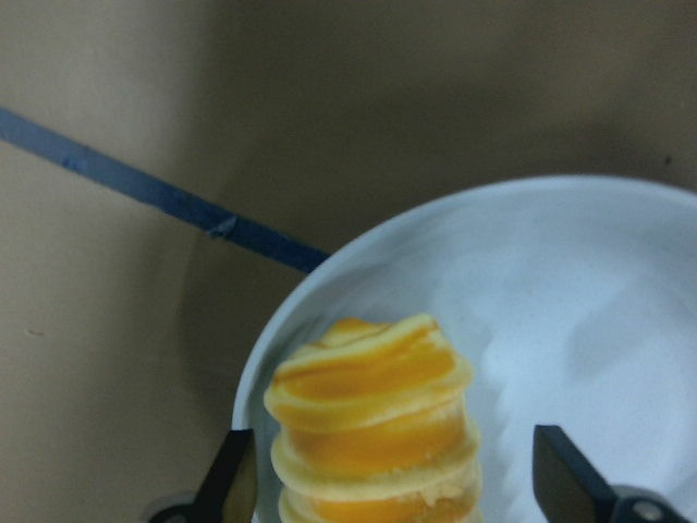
### What's the range from the camera to the spot at pixel <652, 73>, in cm? Tell me briefly.
About 14 centimeters from the camera.

### Estimate how far from the lens the spot at pixel <318, 78> is. (in cm) Tell me briefly.
Looks like 15 centimeters.

### Please estimate how far the spot at pixel <318, 78> lies from the spot at pixel <673, 134>. (in cm) Answer in a sentence.
I'd say 11 centimeters.

### Camera distance of the spot at pixel <673, 134>, in cm? Tell me briefly.
Looks like 15 centimeters.

### The spot at pixel <308, 138> — depth, in cm? Tell me briefly.
About 16 centimeters.

### Compare the depth of the spot at pixel <27, 418> and the spot at pixel <521, 338>; which is closer to the camera? Answer in a sentence.
The spot at pixel <521, 338> is closest.

### In this picture, how far from the camera is the spot at pixel <529, 385>, in cm? Tell me briefly.
18 centimeters or so.

